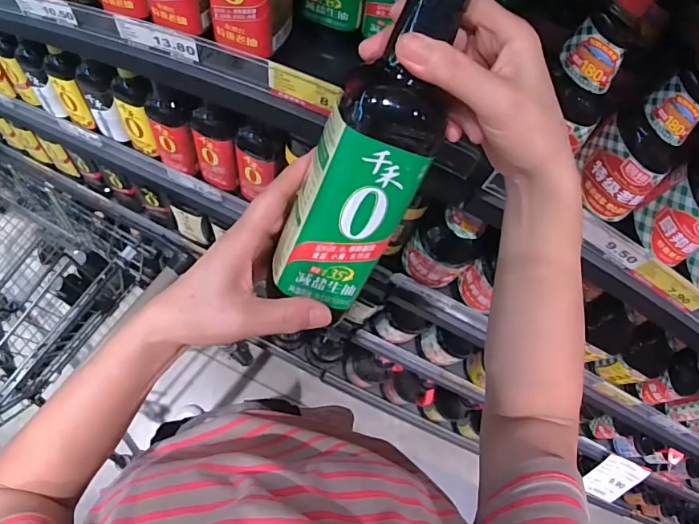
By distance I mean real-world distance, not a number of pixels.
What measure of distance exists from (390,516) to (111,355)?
0.215 metres

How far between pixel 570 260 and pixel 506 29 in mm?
151

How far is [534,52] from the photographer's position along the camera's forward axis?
0.245 m

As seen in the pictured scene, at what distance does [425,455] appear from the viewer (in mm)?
1220

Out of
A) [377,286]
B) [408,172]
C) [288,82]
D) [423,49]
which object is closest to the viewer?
[423,49]

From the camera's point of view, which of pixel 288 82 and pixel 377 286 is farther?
pixel 377 286

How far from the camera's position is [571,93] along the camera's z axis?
1.078 feet

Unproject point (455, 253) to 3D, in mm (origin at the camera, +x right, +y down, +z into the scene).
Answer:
(124, -9, 565)

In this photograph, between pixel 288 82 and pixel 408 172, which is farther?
pixel 288 82

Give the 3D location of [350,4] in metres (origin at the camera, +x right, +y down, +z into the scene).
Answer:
(0.012, -0.218, 0.385)

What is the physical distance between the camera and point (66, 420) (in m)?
0.296

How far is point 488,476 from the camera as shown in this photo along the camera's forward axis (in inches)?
13.81

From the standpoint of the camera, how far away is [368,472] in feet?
1.044

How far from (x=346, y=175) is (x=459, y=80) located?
0.082 meters

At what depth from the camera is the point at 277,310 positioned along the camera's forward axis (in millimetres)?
309

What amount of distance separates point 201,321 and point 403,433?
1.213m

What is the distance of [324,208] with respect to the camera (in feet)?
0.939

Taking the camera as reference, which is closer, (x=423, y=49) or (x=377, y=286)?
(x=423, y=49)

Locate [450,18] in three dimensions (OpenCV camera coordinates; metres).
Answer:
(0.061, -0.127, 0.240)

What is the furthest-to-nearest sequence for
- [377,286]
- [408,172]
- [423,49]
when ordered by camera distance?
[377,286] → [408,172] → [423,49]

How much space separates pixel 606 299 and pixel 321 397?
3.336 feet

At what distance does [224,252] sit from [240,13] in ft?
0.630

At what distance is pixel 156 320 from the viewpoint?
30.7 cm
